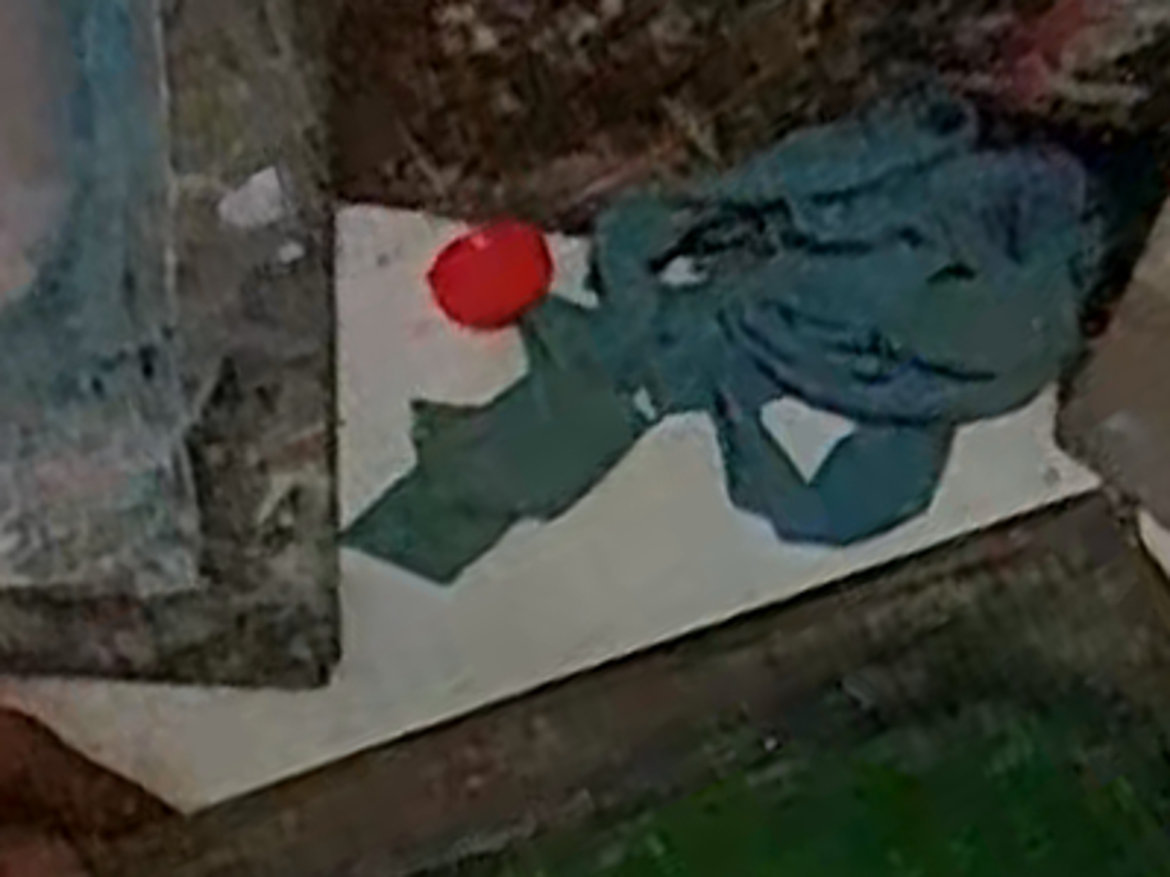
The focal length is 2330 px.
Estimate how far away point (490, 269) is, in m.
0.598
